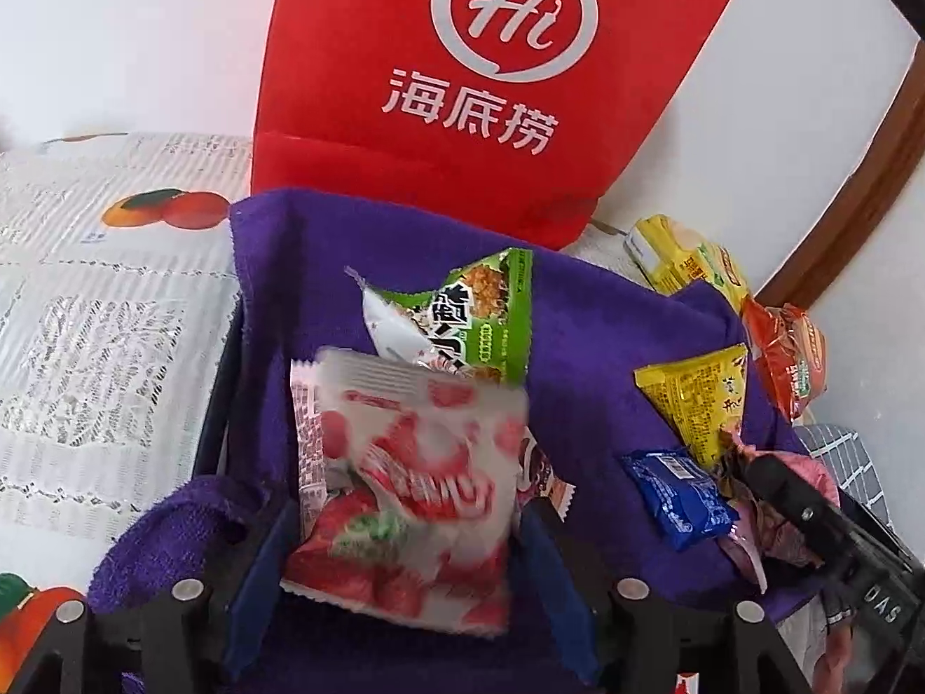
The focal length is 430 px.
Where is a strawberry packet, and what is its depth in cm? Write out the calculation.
Pixel: (407, 541)
Edges: (324, 480), (514, 507)
Apparent size = sqrt((514 - 324)**2 + (507 - 480)**2) = 192 px
Physical size ~ 5.1 cm
Distance = focal length * physical size / apparent size = 430 * 5.1 / 192 = 11.4 cm
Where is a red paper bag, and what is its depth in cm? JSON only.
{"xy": [477, 66], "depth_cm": 16.7}
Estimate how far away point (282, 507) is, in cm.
10.2
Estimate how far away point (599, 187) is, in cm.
23.7
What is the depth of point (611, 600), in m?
0.070
